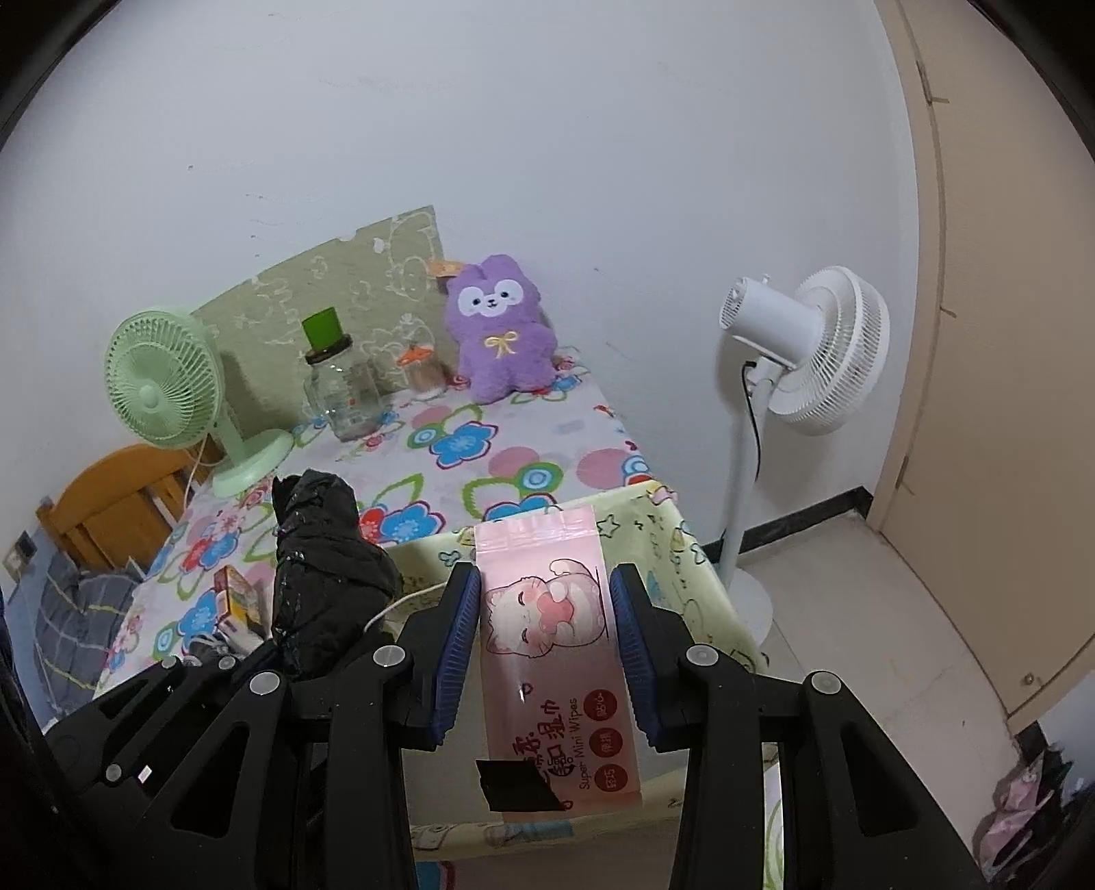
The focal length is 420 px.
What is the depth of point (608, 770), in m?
0.090
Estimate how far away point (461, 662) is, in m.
0.088
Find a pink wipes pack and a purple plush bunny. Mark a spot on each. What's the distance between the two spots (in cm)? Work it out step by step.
Pink wipes pack: pixel (556, 708), depth ≈ 9.8 cm
Purple plush bunny: pixel (492, 313), depth ≈ 52.7 cm
Difference in the image plane ≈ 27.6 cm
Depth difference = 52.7 - 9.8 = 42.9 cm
Total distance = sqrt(difference in the image plane^2 + depth difference^2) = sqrt(27.6^2 + 42.9^2) = 51.0 cm
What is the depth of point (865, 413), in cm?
86.3
